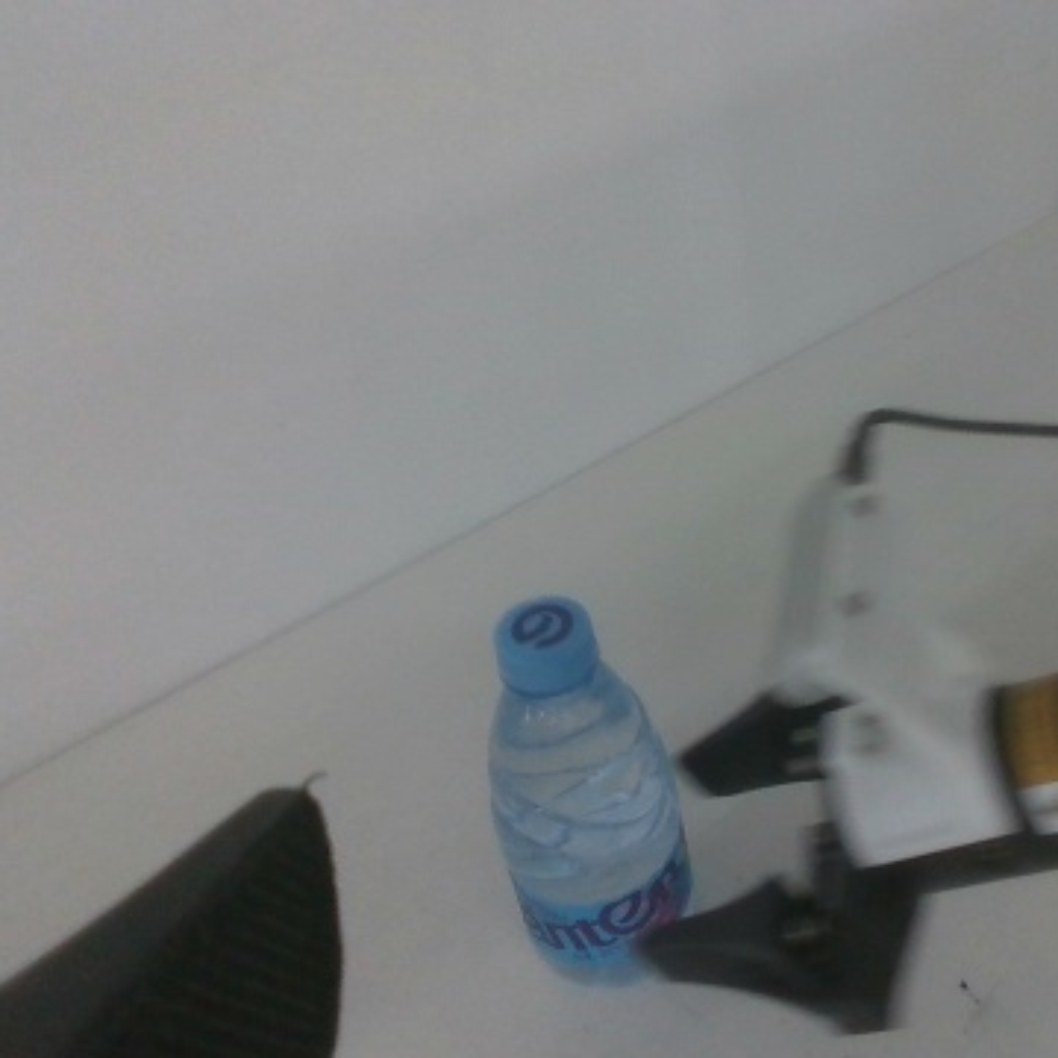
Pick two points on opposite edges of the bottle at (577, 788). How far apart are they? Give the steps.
Physical span ≈ 6.5 cm
Edge pixels: (492, 801), (676, 775)
Span in the image = √((676 − 492)² + (801 − 775)²) = 186 px
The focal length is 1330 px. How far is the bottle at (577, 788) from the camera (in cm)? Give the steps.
Depth = focal length × physical span / span in the image = 1330 × 6.5 / 186 = 46.5 cm
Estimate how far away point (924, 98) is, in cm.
78.2
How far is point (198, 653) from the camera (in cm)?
66.1
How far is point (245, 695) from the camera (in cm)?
66.4
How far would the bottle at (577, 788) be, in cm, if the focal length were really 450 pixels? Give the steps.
Depth = focal length × physical span / span in the image = 450 × 6.5 / 186 = 15.7 cm
